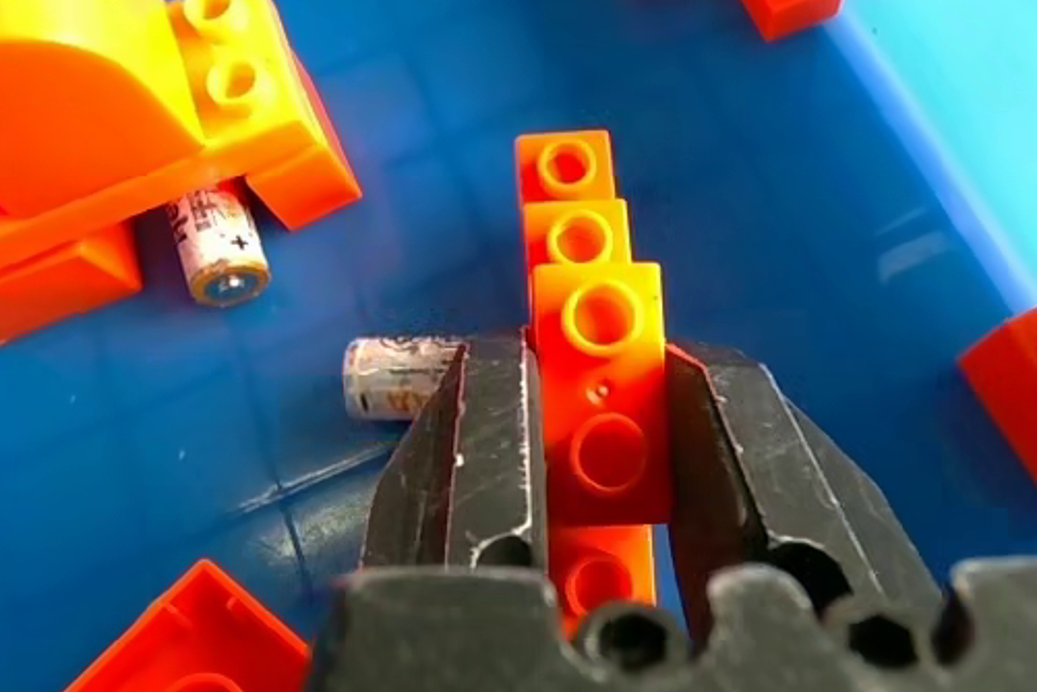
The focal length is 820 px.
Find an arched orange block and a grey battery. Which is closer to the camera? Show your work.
Arched orange block: pixel (27, 44), depth ≈ 9.8 cm
Grey battery: pixel (398, 376), depth ≈ 13.0 cm
Comparison: 9.8 < 13.0
Answer: arched orange block
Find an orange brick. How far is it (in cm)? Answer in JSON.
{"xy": [599, 338], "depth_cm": 10.4}
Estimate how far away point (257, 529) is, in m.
0.134
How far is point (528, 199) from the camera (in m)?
0.127
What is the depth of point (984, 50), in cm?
12.8
